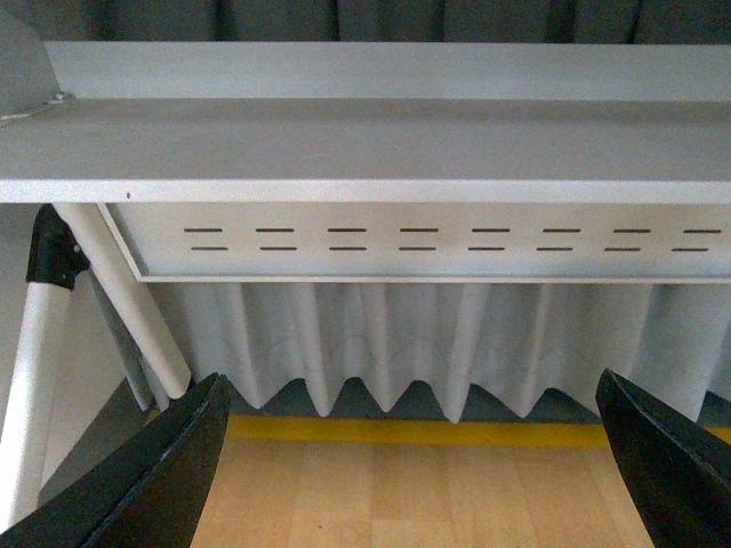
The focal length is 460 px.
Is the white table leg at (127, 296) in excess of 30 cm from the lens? Yes
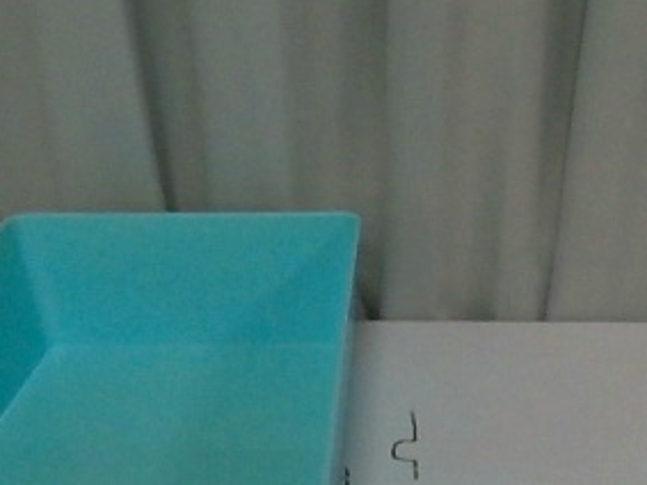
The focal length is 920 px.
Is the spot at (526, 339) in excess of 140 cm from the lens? No
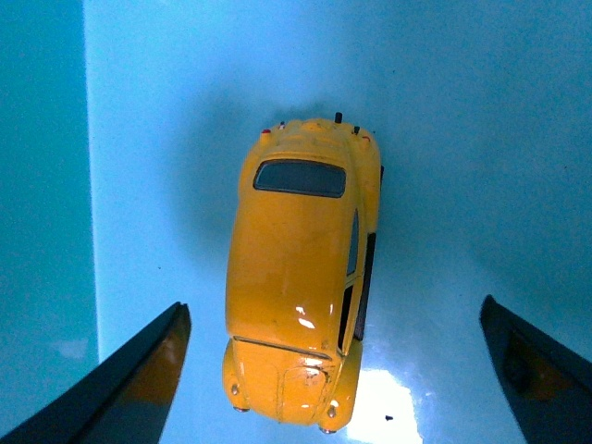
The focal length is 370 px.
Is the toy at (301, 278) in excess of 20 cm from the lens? No
